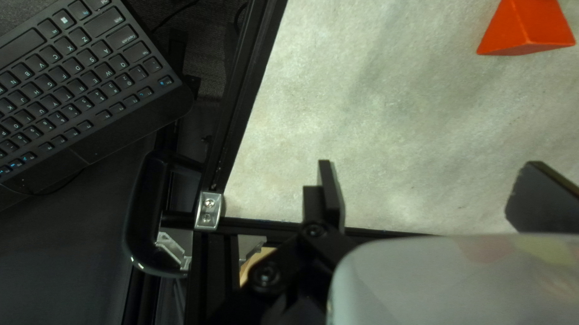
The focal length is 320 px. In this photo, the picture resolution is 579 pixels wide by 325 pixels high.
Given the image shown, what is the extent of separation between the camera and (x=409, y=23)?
8.55 inches

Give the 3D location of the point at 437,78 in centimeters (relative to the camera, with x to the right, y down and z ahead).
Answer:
(11.5, -6.6, 25.1)

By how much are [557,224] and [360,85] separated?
152 millimetres

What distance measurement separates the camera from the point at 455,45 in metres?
0.234

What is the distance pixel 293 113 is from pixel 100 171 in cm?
64.9

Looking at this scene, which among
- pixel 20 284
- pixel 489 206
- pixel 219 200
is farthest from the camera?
pixel 20 284

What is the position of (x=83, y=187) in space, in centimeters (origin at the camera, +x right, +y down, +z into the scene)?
(-44.2, 5.2, 69.3)

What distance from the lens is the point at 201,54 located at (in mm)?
1079

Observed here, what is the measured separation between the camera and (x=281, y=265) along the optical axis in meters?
0.100

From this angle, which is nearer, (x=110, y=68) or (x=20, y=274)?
(x=110, y=68)

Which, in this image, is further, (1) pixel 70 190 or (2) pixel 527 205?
(1) pixel 70 190

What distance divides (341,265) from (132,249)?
10.67 inches

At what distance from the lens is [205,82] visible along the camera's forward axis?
44.94 inches

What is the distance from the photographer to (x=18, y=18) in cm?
31.8

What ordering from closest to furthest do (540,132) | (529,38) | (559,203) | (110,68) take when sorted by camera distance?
(559,203) → (529,38) → (540,132) → (110,68)

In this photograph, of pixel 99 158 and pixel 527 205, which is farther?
pixel 99 158

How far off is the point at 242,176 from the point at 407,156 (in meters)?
0.154

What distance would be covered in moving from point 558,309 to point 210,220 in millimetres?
254

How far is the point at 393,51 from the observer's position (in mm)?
228

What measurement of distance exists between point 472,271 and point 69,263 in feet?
2.320

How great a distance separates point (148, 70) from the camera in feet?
1.182

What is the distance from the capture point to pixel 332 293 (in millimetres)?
75

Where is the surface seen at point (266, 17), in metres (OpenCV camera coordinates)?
(-0.014, -0.090, 0.198)
